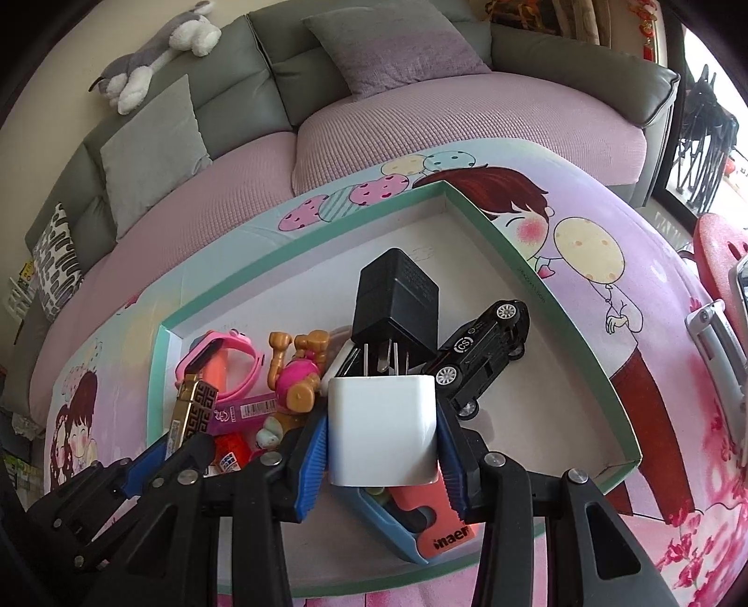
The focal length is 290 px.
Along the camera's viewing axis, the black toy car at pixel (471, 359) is 0.126 metres out.
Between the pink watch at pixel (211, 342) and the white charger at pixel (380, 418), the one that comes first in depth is the white charger.
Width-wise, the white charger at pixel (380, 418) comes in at 0.040 metres.
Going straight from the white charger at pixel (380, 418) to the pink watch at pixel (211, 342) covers 0.141 metres.
